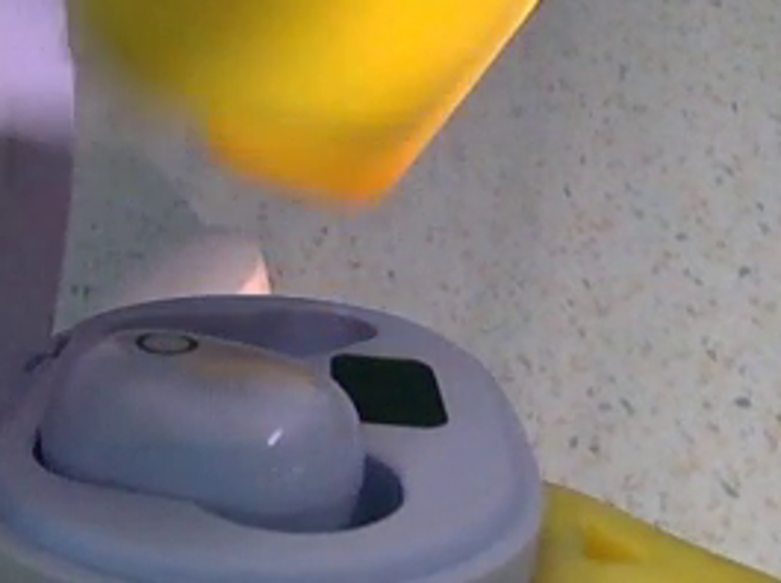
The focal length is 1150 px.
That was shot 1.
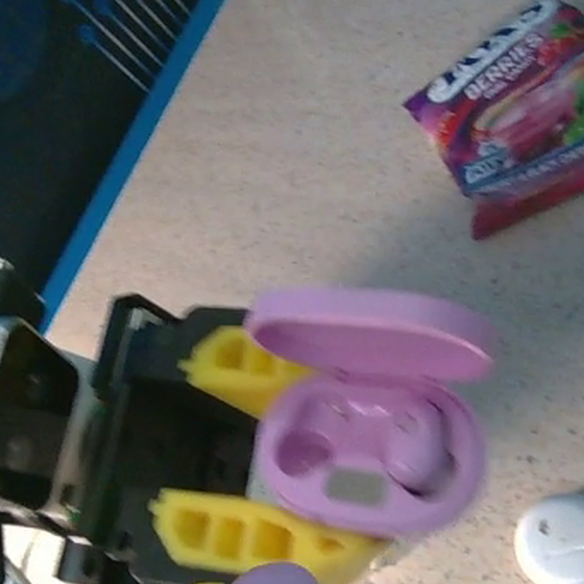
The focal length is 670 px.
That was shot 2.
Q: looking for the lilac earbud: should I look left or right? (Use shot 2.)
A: Right
